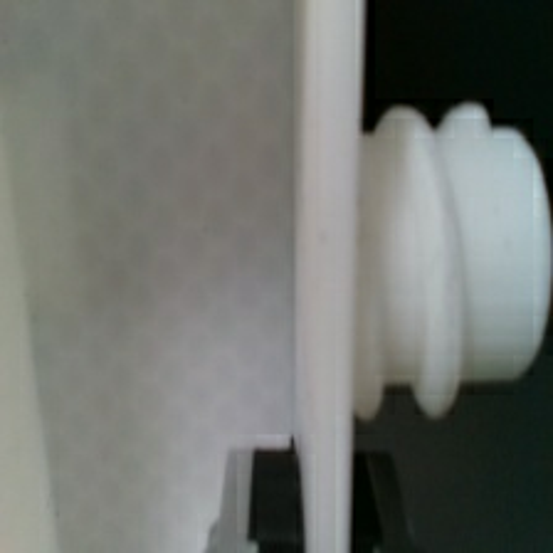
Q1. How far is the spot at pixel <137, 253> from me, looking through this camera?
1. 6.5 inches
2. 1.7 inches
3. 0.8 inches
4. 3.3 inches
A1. 4

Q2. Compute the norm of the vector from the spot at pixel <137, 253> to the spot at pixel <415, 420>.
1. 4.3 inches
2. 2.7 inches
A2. 2

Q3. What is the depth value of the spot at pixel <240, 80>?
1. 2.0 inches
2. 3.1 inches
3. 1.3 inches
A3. 2

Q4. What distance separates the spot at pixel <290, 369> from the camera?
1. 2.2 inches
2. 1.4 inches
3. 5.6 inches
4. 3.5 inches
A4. 4

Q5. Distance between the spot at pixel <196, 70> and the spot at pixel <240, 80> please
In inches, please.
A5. 0.3 inches

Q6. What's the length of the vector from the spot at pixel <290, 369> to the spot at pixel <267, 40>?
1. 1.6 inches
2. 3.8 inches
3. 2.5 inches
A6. 1

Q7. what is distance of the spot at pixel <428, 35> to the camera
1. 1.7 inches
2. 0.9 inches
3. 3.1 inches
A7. 3

